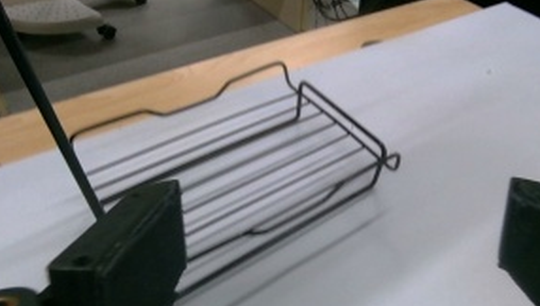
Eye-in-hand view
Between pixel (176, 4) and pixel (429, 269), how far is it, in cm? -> 194.3 centimetres
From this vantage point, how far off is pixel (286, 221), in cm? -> 31.1 centimetres
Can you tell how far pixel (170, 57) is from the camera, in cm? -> 164.1 centimetres
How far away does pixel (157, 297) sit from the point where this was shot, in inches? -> 3.1 inches
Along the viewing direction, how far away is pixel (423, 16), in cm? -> 62.6 centimetres
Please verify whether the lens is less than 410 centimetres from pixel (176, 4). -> Yes
